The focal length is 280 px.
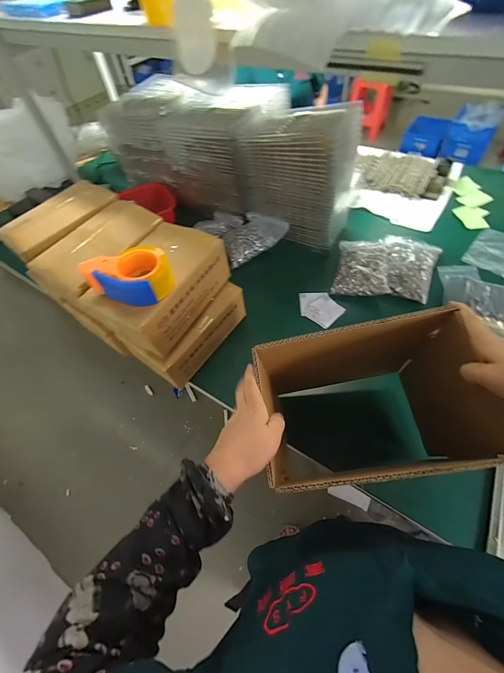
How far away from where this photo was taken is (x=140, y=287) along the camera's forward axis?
473 millimetres

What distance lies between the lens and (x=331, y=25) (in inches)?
15.61

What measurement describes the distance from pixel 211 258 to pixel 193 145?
511mm

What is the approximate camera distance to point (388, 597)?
186mm

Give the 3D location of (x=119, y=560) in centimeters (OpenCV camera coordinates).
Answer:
(-11.1, 18.8, 23.3)

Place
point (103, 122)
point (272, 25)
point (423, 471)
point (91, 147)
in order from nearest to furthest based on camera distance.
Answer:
point (423, 471) < point (272, 25) < point (103, 122) < point (91, 147)

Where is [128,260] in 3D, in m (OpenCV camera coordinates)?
(-0.220, -0.136, 0.491)

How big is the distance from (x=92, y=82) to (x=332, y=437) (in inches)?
74.55

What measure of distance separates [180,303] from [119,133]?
0.862 meters

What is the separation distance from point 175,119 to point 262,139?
0.957 feet

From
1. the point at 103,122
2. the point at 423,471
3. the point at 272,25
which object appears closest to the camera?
the point at 423,471

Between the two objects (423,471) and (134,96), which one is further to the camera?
(134,96)

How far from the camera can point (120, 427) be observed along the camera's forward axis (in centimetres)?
143.1

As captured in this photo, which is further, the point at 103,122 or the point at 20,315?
the point at 20,315

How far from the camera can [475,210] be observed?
949 mm

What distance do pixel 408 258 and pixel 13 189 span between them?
1.609m

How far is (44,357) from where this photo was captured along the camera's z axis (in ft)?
6.093

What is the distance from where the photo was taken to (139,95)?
107.5cm

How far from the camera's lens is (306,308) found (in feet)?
2.509

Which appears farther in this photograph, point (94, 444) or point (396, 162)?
point (94, 444)

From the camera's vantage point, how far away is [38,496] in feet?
4.839

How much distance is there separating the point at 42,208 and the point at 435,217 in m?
1.204

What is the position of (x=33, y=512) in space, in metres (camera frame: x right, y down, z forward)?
(-1.135, 0.913, 1.437)
